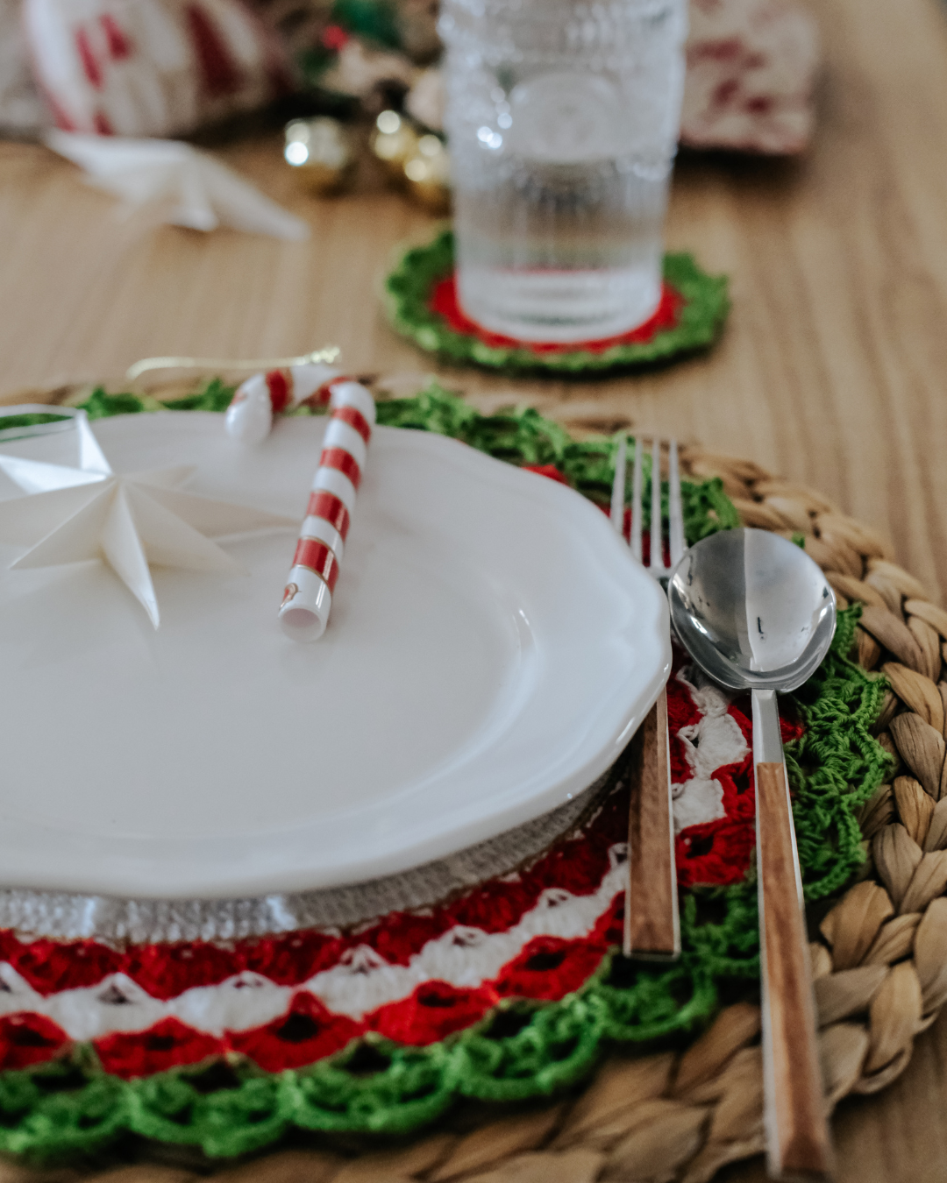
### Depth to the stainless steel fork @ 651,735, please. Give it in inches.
About 15.8 in.

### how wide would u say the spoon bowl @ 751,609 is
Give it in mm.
44 mm wide.

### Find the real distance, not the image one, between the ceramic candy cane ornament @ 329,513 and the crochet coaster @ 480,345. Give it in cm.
~15.6 cm

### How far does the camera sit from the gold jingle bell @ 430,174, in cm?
Roughly 68.6 cm.

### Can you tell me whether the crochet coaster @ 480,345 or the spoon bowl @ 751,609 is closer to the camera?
The spoon bowl is the nearer one.

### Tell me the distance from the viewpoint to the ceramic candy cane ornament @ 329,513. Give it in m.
Around 0.446 m.

